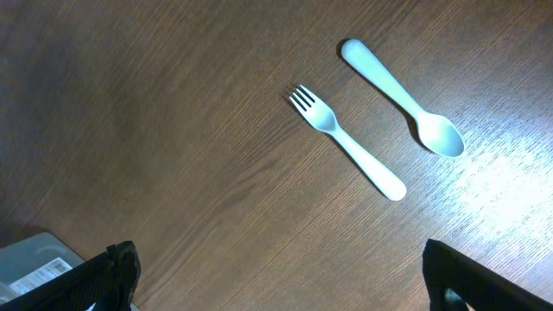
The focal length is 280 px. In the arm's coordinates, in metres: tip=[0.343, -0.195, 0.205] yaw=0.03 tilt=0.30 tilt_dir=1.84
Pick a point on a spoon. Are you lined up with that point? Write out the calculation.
Spoon: at (441, 137)
Going straight down, the gripper lands at: (289, 159)
Gap right in the image ≈ 0.154 m
Gap up in the image ≈ 0.026 m
Image right, in the arm's axes = (cos(yaw), sin(yaw)) = (cos(0.03), sin(0.03)) = (1.000, 0.030)
Image up, in the arm's axes = (-sin(yaw), cos(yaw)) = (-0.030, 1.000)
Move = gap right × image right + gap up × image up = 0.154 × (1.000, 0.030) + 0.026 × (-0.030, 1.000) = (0.153, 0.031) m
New position = tip + move = (0.343, -0.195) + (0.153, 0.031) = (0.496, -0.164) m
Length of the move = √(0.153² + 0.031²) = 0.156 m
Lined up (within 0.02 m)? 0.156 ≥ 0.02, so no
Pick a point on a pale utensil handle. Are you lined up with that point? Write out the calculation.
Pale utensil handle: at (386, 181)
Going straight down, the gripper lands at: (289, 159)
Gap right in the image ≈ 0.102 m
Gap up in the image ≈ -0.021 m
Image right, in the arm's axes = (cos(yaw), sin(yaw)) = (cos(0.03), sin(0.03)) = (1.000, 0.030)
Image up, in the arm's axes = (-sin(yaw), cos(yaw)) = (-0.030, 1.000)
Move = gap right × image right + gap up × image up = 0.102 × (1.000, 0.030) + (-0.021) × (-0.030, 1.000) = (0.103, -0.018) m
New position = tip + move = (0.343, -0.195) + (0.103, -0.018) = (0.446, -0.213) m
Length of the move = √(0.103² + (-0.018)²) = 0.105 m
Lined up (within 0.02 m)? 0.105 ≥ 0.02, so no
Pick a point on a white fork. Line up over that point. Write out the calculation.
White fork: at (314, 109)
Going straight down, the gripper lands at: (289, 159)
Gap right in the image ≈ 0.025 m
Gap up in the image ≈ 0.054 m
Image right, in the arm's axes = (cos(yaw), sin(yaw)) = (cos(0.03), sin(0.03)) = (1.000, 0.030)
Image up, in the arm's axes = (-sin(yaw), cos(yaw)) = (-0.030, 1.000)
Move = gap right × image right + gap up × image up = 0.025 × (1.000, 0.030) + 0.054 × (-0.030, 1.000) = (0.023, 0.055) m
New position = tip + move = (0.343, -0.195) + (0.023, 0.055) = (0.366, -0.140) m
Length of the move = √(0.023² + 0.055²) = 0.060 m
Lined up to begin with (within 0.02 m)? 0.060 ≥ 0.02, so no
